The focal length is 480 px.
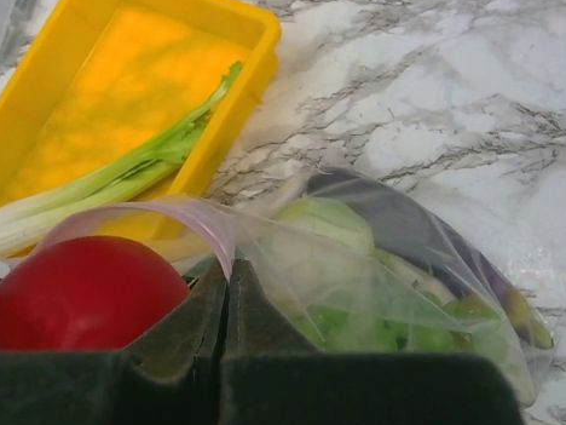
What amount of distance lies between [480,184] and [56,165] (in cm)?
42.3

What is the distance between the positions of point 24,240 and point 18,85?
0.161m

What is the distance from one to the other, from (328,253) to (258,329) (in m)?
0.215

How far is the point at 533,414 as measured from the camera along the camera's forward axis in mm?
347

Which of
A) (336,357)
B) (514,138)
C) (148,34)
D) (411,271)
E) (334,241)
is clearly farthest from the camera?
(148,34)

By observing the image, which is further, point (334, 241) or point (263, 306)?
point (334, 241)

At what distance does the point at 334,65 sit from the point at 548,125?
0.615 feet

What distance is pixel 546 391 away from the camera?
349 mm

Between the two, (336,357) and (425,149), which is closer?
(336,357)

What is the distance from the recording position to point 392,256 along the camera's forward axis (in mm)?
335

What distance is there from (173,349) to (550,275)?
360 mm

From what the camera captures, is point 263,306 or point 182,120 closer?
point 263,306

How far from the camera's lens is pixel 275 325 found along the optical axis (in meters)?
0.094

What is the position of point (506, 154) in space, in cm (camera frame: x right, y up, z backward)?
(18.0, 4.7, -39.4)

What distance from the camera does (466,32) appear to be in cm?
42.6

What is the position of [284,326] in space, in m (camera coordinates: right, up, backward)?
(0.000, -0.022, -0.094)

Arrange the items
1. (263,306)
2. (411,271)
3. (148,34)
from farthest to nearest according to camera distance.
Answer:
(148,34), (411,271), (263,306)

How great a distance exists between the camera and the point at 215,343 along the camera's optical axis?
0.283ft

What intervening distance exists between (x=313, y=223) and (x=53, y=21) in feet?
1.194

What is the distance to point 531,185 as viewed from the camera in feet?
1.258

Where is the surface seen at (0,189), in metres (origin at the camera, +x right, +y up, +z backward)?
(-0.313, 0.025, -0.503)

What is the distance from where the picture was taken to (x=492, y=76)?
0.411 meters

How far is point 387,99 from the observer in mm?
429
